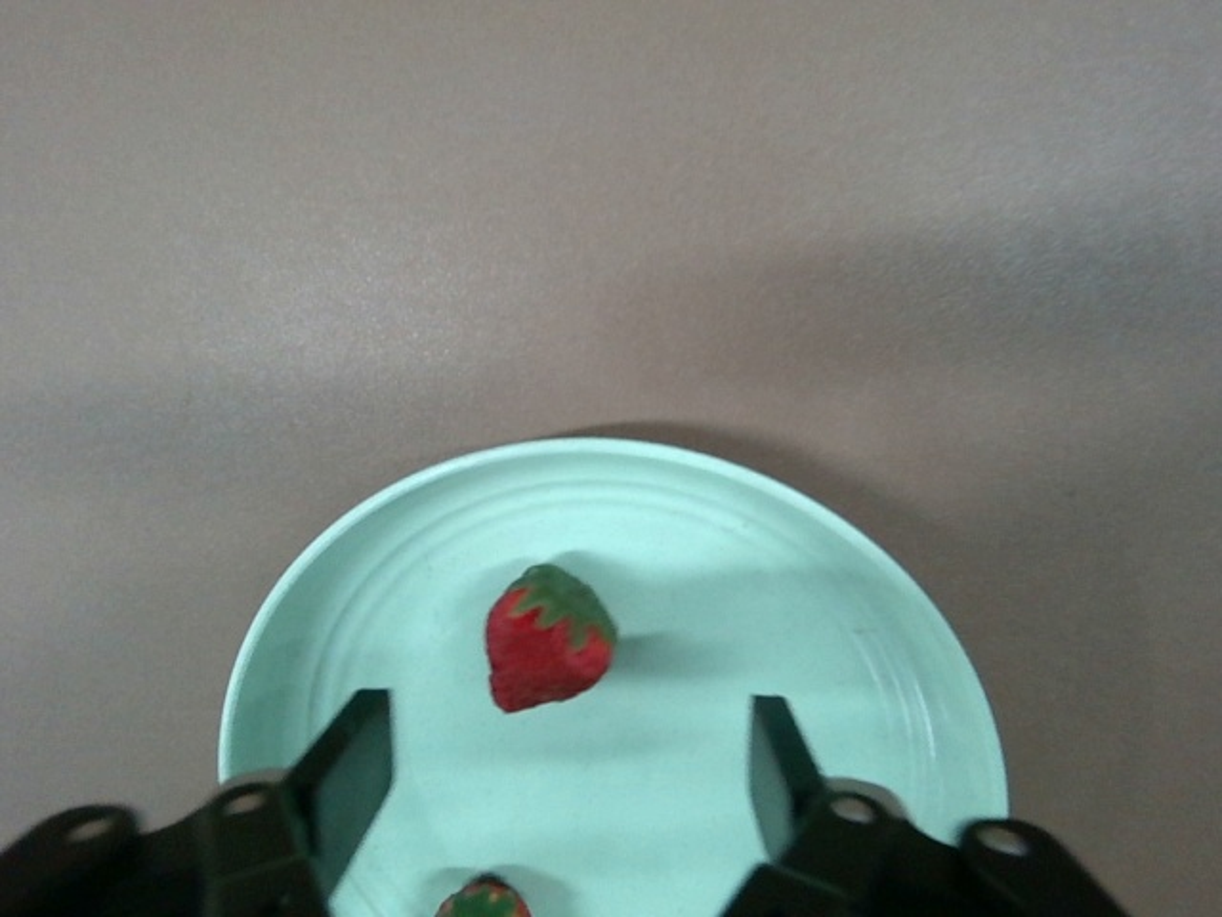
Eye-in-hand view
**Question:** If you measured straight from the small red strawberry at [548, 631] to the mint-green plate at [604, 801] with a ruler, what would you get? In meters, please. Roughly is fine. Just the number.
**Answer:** 0.06

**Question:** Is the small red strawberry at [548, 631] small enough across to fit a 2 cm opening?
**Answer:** no

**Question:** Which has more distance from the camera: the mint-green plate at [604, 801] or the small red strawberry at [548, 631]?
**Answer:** mint-green plate

